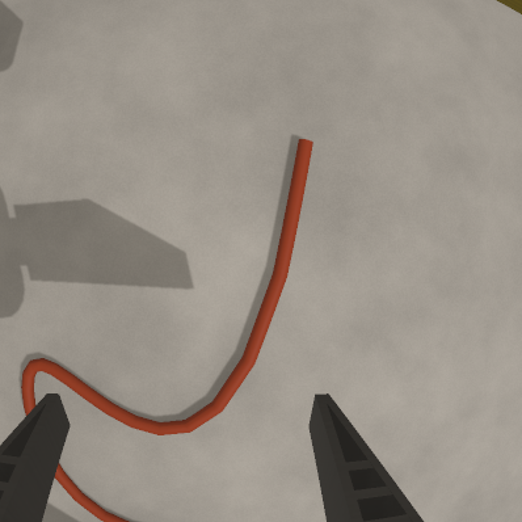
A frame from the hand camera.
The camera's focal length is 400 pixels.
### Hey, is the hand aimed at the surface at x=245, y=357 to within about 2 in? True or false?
true

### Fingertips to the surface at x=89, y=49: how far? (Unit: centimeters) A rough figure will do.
16 cm

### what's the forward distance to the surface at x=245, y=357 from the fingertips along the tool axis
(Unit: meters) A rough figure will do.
0.05 m

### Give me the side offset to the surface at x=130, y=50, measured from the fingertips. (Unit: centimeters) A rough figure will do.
left by 3 cm

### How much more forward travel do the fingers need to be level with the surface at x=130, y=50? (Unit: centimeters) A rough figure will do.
11 cm

